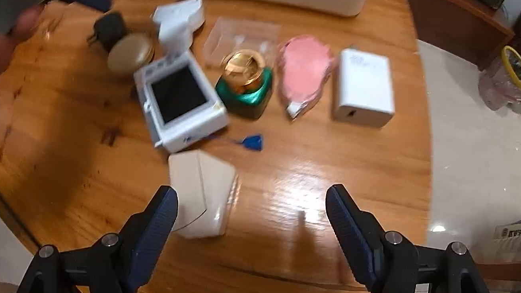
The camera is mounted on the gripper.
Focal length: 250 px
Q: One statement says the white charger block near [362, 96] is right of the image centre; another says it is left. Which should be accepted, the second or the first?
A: the first
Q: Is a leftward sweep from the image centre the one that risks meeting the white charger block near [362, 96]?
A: no
